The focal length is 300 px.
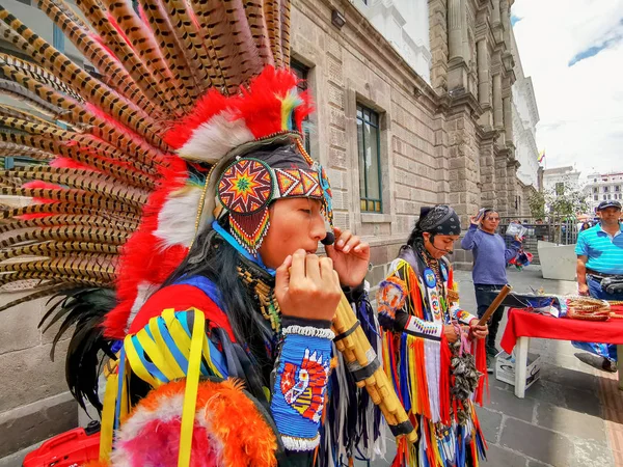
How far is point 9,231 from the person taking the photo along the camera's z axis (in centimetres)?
109

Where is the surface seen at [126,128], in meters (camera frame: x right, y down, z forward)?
(-0.63, -0.36, 1.02)

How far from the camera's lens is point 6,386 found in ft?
7.79

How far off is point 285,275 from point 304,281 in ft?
0.25

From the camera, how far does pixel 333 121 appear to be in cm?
586

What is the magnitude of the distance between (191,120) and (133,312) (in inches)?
26.5

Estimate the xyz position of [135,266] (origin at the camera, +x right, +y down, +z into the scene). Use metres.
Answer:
(-0.59, 0.11, 1.01)

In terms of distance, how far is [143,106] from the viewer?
3.33 feet

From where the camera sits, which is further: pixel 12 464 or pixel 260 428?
pixel 12 464

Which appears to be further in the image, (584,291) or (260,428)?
(584,291)

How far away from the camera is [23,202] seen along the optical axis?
2.36 metres

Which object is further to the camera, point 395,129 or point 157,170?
point 395,129

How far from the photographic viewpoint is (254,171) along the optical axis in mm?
990

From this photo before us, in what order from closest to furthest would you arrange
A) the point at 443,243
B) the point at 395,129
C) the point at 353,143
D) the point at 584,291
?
the point at 443,243, the point at 584,291, the point at 353,143, the point at 395,129

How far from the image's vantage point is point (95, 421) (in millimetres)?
1810

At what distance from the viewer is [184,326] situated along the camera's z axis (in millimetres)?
716

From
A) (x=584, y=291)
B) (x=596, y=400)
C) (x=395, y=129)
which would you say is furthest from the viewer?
(x=395, y=129)

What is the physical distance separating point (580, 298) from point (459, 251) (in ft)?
26.5

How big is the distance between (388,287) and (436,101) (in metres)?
10.1

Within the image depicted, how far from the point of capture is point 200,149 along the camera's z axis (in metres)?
1.00

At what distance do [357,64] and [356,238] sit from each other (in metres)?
6.55

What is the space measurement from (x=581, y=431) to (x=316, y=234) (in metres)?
3.44

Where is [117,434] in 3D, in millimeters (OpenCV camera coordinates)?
(-431, 448, 674)
